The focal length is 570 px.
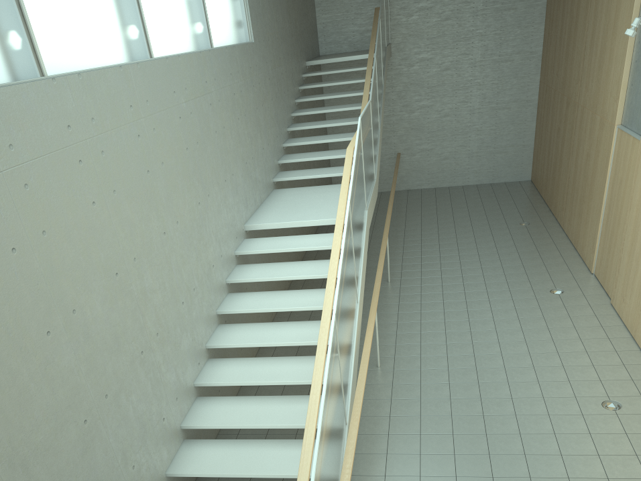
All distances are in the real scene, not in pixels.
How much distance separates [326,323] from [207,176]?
248cm

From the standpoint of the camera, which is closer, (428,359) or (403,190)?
(428,359)

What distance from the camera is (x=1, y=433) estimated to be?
2.88m

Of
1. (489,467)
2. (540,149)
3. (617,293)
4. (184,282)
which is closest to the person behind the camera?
(489,467)

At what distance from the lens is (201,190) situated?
20.3ft

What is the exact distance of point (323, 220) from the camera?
7.33 m

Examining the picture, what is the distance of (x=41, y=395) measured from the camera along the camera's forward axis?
3.24 metres

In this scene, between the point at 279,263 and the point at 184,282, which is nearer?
the point at 184,282

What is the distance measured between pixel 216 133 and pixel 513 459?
465 centimetres

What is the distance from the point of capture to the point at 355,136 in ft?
25.2

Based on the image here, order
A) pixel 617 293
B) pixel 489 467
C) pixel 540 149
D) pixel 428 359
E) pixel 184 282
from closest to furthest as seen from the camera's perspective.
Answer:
pixel 489 467 → pixel 184 282 → pixel 428 359 → pixel 617 293 → pixel 540 149

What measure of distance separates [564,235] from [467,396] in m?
5.49

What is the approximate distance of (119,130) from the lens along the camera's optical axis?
467 cm

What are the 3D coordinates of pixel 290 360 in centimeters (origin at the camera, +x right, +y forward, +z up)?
(-30, 561, -117)

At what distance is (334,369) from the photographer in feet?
14.0

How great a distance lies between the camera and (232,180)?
7.22 m

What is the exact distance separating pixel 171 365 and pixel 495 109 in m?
11.1

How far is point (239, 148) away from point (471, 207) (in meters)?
6.68

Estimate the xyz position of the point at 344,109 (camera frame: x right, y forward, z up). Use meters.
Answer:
(0.40, 10.64, 2.11)

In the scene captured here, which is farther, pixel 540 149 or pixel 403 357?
pixel 540 149

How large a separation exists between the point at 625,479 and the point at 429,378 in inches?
94.3

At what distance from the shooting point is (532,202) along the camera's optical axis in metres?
12.6

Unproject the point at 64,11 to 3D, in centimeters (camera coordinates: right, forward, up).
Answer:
(-165, 423, 140)
